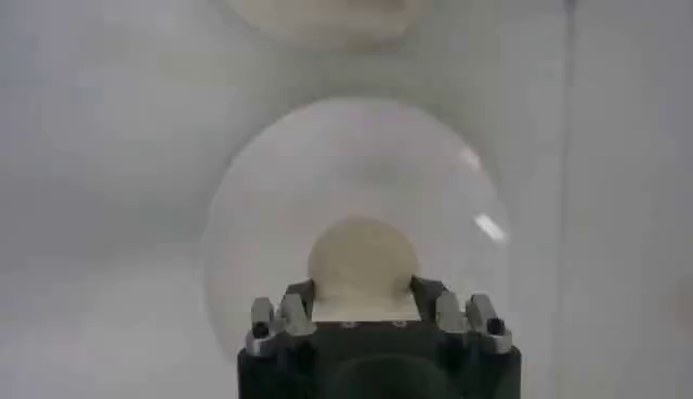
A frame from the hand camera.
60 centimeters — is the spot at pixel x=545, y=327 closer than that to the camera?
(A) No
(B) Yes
(B)
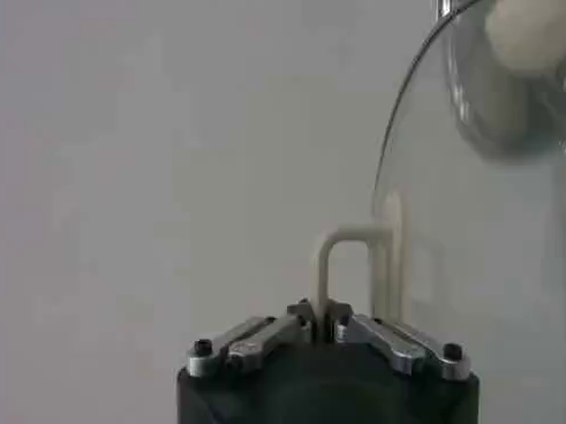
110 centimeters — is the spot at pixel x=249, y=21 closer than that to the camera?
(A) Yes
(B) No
(A)
